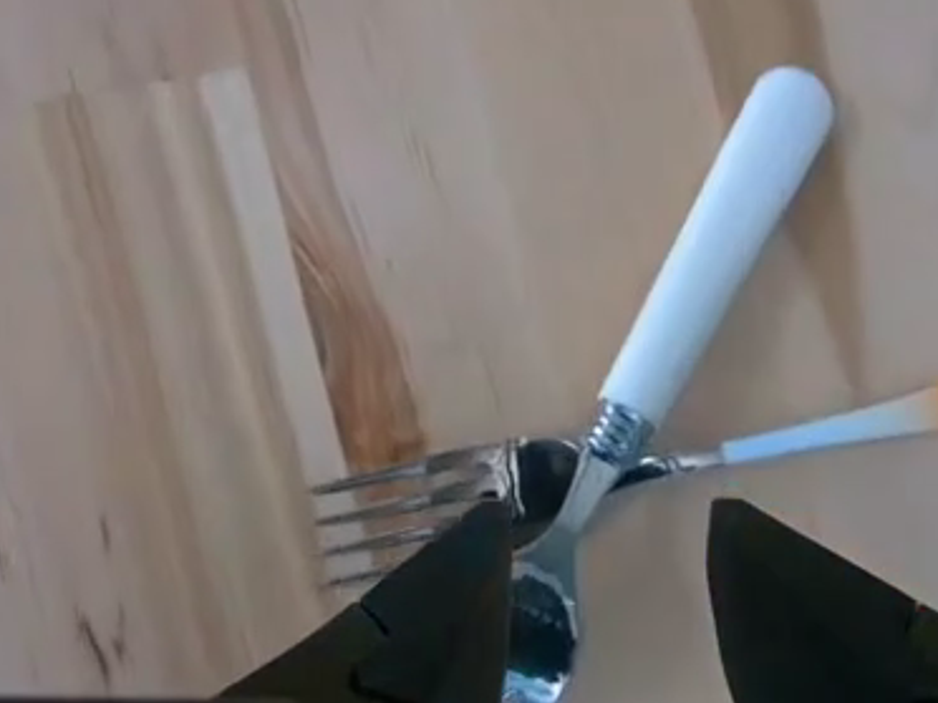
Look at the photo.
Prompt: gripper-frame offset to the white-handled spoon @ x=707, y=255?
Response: 2.0 cm to the right, 2.8 cm up and 5.9 cm forward

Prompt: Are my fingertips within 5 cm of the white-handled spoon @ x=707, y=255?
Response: No

